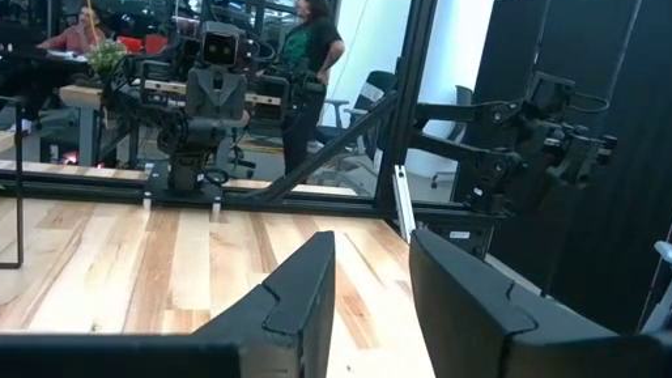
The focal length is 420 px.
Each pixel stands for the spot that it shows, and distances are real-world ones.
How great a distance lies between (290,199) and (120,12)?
2.790m

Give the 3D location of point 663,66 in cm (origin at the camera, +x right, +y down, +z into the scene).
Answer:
(152.1, -57.0, 192.3)

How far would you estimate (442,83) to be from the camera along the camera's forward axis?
141.89 inches

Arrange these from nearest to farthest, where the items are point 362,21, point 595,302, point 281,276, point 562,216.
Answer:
point 281,276 → point 595,302 → point 562,216 → point 362,21

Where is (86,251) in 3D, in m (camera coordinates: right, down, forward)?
(-0.312, 0.079, 0.530)

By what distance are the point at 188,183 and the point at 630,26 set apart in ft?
7.523

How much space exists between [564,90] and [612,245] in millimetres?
1739

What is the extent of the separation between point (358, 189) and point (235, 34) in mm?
462

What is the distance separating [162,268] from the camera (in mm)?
523

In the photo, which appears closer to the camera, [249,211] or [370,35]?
[249,211]

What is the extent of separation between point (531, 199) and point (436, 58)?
10.047 feet

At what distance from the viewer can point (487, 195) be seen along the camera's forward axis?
35.55 inches

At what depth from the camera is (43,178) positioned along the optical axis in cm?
69.3

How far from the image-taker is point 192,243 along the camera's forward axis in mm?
598

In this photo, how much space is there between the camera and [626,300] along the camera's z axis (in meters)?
2.079

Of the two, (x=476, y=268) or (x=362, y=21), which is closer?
(x=476, y=268)

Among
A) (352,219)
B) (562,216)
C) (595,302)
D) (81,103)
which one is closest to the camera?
(352,219)

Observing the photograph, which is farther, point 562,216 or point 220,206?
point 562,216

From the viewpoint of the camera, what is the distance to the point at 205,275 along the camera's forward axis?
527 mm

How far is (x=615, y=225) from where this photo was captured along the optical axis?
2137mm

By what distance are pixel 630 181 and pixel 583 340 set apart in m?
2.470

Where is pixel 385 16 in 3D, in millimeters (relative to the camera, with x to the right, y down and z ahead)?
(407, -1428, 3459)

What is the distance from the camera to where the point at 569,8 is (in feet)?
7.680
